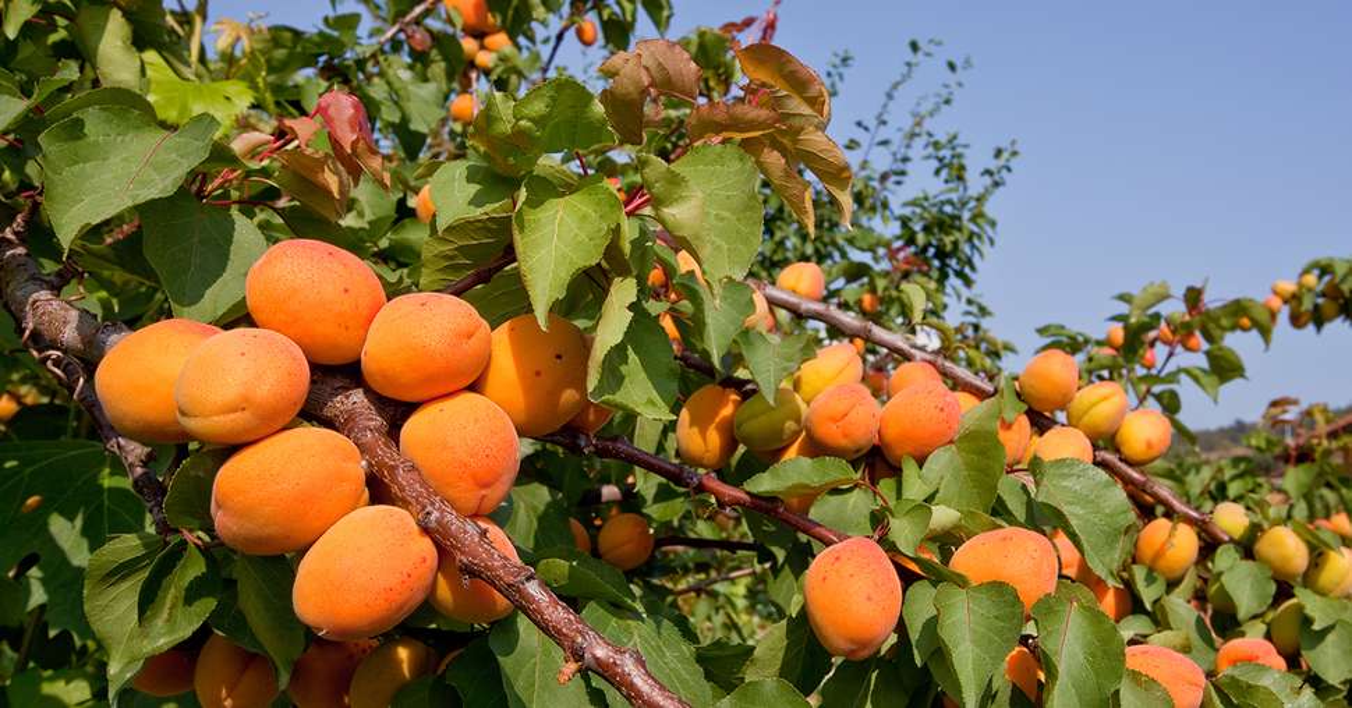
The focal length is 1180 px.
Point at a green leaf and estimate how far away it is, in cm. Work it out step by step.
Position in the image: (113, 165)
Edge pixels: (45, 190), (216, 126)
Apparent size = sqrt((216 - 45)^2 + (190 - 126)^2) = 183 px
Actual size ≈ 6.5 cm
Distance = focal length * actual size / apparent size = 1180 * 6.5 / 183 = 41.9 cm
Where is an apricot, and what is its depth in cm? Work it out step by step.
Position in the image: (286, 491)
Edge pixels: (215, 524), (360, 455)
Apparent size = sqrt((360 - 215)^2 + (524 - 455)^2) = 161 px
Actual size ≈ 4.9 cm
Distance = focal length * actual size / apparent size = 1180 * 4.9 / 161 = 35.9 cm
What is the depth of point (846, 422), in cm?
53.6
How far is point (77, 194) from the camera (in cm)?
41.2
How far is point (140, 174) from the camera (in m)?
0.416
